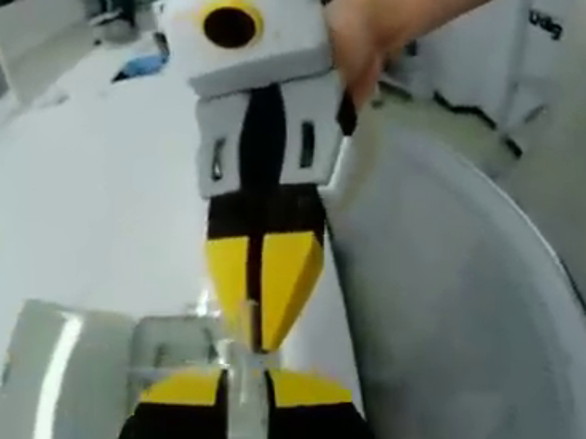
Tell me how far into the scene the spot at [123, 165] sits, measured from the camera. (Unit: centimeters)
About 53.0 cm.
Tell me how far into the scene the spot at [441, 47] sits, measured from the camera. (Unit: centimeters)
About 223.1 cm.
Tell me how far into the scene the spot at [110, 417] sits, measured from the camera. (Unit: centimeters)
About 21.2 cm.
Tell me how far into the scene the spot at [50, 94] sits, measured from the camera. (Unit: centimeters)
About 82.9 cm.
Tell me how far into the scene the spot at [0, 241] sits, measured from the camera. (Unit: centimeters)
About 39.4 cm.
